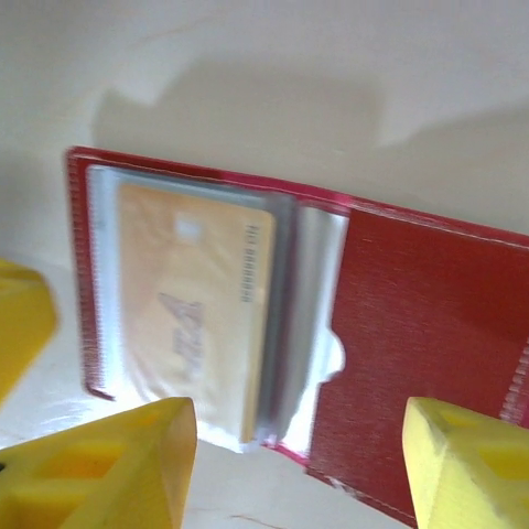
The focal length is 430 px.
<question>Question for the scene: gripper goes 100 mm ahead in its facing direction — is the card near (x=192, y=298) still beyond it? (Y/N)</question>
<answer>N.</answer>
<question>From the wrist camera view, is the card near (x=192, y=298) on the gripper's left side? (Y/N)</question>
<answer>Y.</answer>
